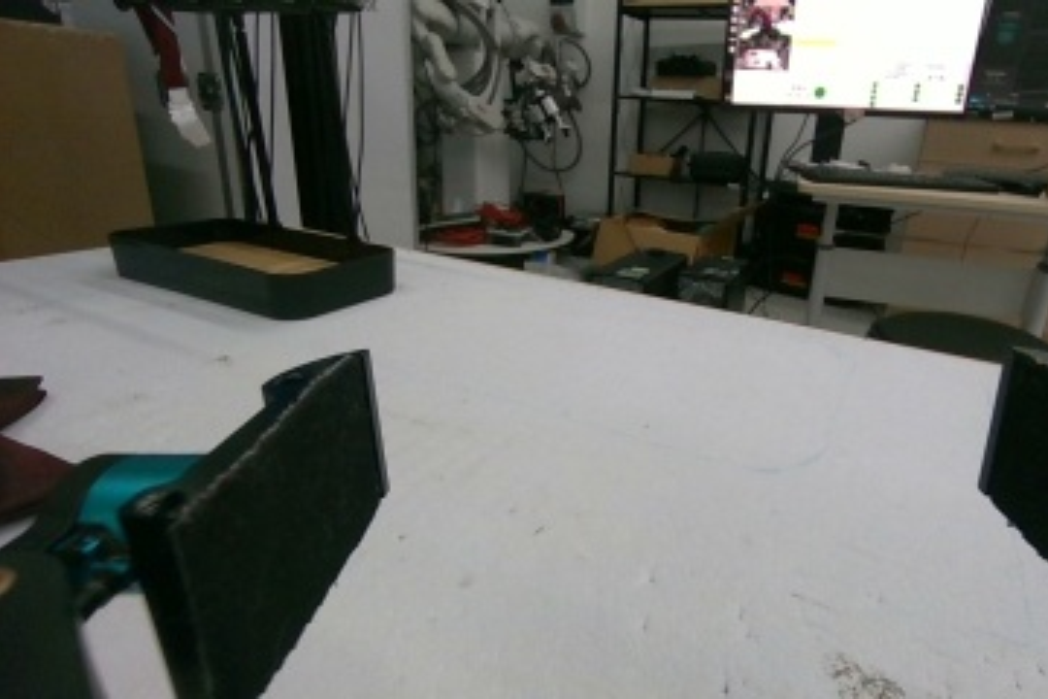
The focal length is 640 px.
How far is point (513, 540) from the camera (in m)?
0.209
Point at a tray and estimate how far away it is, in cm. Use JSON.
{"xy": [278, 289], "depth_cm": 38.3}
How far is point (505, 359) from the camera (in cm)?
35.1
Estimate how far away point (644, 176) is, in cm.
314.8
